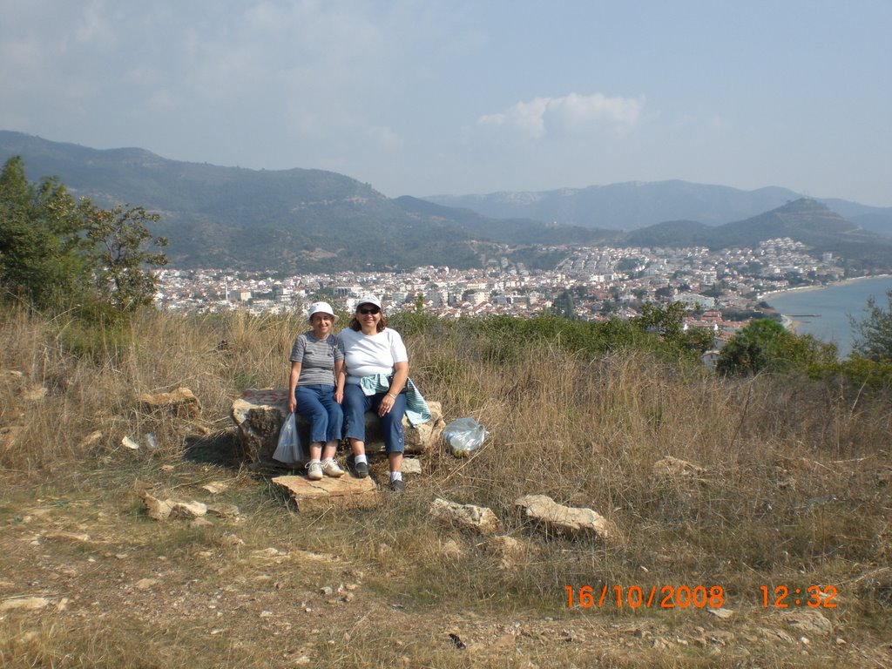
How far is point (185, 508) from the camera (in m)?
4.227
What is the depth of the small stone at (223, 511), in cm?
431.2
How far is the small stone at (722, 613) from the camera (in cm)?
312.9
